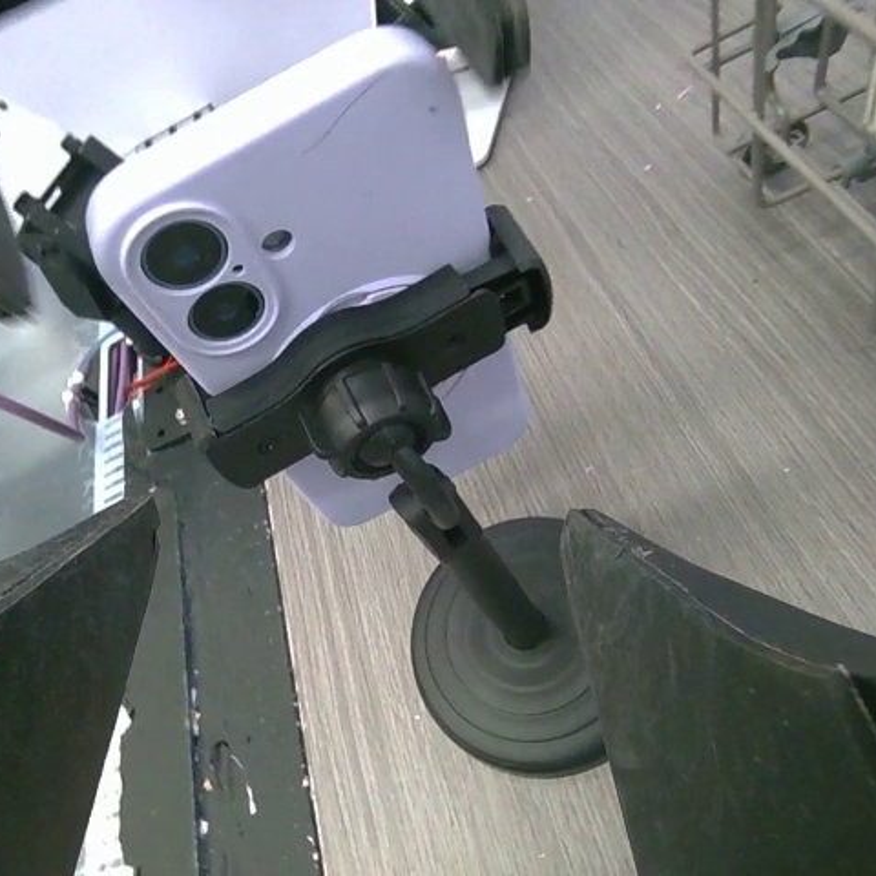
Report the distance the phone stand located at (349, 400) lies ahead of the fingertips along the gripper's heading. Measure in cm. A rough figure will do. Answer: 2 cm.
